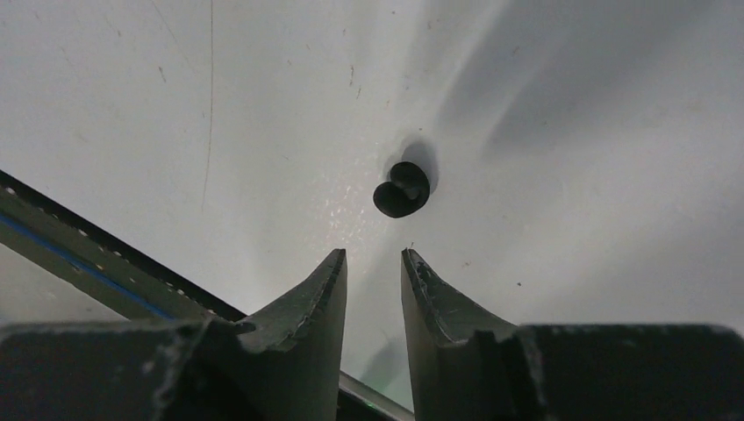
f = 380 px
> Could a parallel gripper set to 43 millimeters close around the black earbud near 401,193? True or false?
true
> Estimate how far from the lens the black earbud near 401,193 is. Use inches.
It's 6.7 inches away.
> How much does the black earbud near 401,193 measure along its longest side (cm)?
I'd say 2.6 centimeters.
